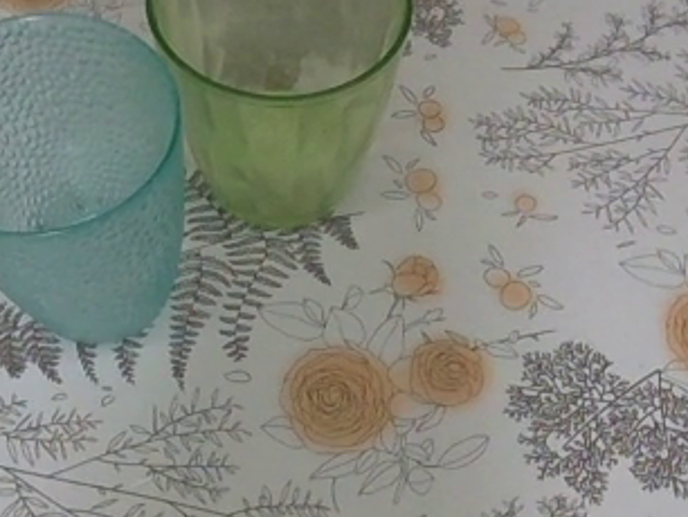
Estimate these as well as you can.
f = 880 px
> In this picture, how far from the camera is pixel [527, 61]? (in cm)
It's about 39.4 centimeters away.
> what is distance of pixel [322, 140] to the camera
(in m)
The camera is 0.284 meters from pixel [322, 140].
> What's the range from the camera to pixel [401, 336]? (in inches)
12.8 inches.
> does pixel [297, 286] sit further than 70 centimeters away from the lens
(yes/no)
no
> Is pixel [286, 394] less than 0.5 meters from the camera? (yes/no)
yes
